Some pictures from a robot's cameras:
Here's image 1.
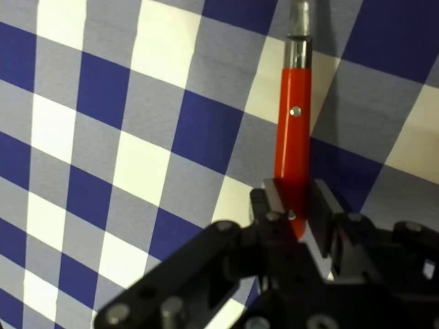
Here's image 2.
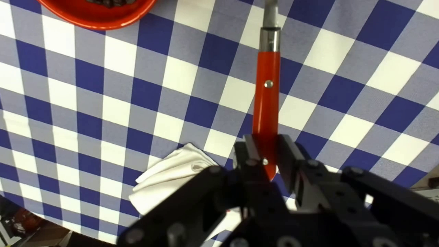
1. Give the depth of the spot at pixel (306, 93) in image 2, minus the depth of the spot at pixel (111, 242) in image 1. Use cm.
4.4 centimeters
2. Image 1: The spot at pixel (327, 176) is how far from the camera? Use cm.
19.1 centimeters
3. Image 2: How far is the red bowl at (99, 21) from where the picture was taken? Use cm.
25.8 centimeters
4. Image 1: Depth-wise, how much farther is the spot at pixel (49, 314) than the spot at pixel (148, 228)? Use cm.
8.6 centimeters
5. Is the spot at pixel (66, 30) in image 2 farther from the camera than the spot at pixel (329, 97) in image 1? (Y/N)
Y
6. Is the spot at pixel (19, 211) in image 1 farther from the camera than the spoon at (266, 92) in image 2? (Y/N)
Y
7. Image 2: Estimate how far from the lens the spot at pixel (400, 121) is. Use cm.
32.9 centimeters
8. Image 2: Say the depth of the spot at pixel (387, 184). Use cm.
11.3 centimeters
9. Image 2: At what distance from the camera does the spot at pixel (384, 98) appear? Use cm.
31.5 centimeters
